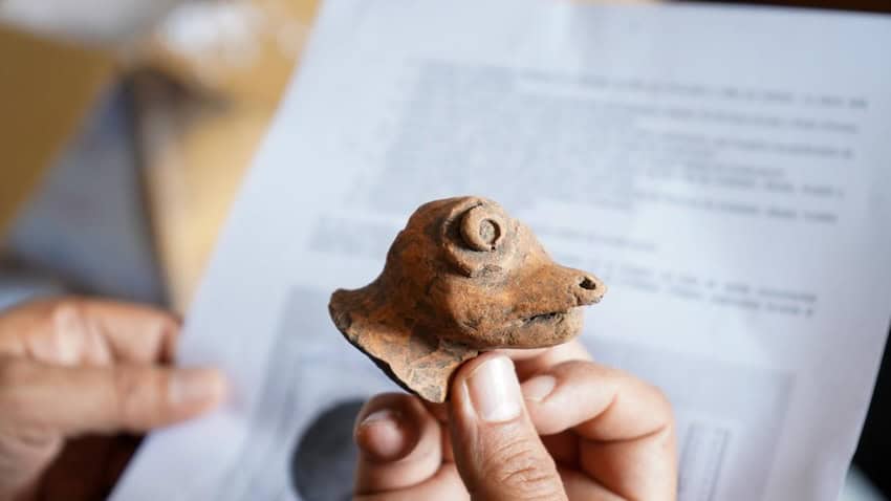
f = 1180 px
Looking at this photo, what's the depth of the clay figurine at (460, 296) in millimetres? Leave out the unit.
254
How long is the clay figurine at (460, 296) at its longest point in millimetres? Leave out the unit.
57
